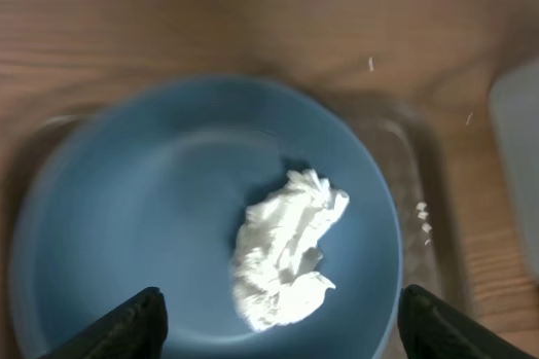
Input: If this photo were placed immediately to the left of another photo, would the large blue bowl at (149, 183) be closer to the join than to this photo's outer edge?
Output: no
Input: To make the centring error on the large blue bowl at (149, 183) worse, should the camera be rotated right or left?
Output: right
